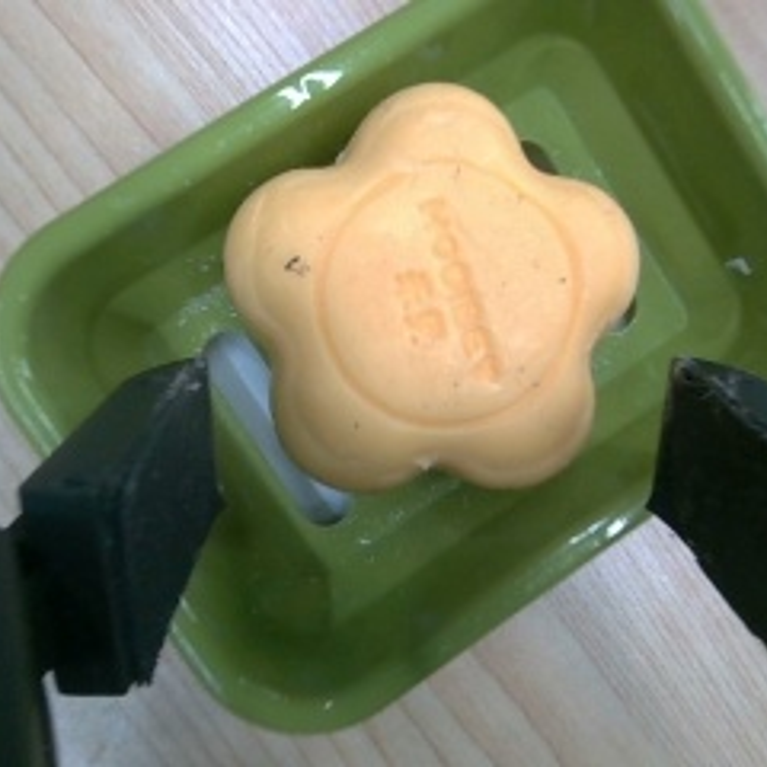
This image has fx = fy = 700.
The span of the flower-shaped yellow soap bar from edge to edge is 2.0 in.
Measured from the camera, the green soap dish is 5.1 in away.
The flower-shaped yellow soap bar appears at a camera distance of 3.7 in.
